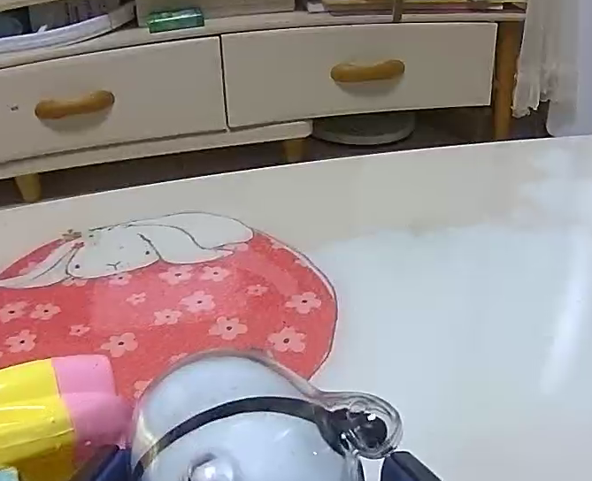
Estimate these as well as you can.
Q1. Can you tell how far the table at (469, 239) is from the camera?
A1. 27.2 cm

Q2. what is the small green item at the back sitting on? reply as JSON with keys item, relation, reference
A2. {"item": "small green item", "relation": "on", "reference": "cabinet"}

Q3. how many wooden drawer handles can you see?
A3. There are two wooden drawer handles.

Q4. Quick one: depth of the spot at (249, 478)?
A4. 11.4 cm

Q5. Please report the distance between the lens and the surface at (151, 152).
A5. 115.7 cm

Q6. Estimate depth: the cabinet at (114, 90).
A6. 108.3 cm

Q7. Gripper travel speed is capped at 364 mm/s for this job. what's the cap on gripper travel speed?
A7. 364 mm/s

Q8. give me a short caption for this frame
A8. Bunny-decorated white table facing a cabinet

